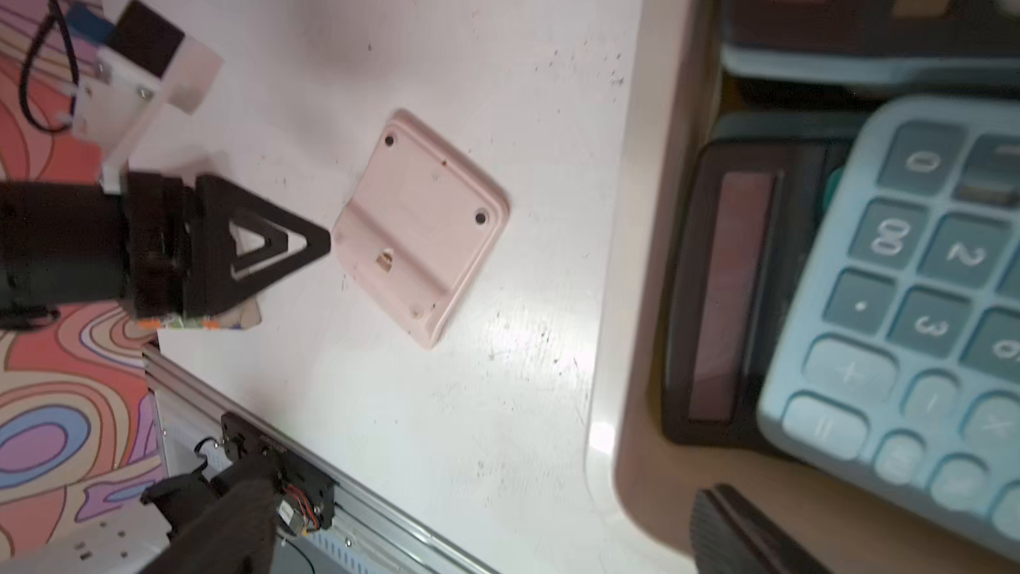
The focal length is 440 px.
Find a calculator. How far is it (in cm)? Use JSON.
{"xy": [951, 381], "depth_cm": 13.1}
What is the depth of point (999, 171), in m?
0.118
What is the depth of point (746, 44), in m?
0.115
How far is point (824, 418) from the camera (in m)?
0.150
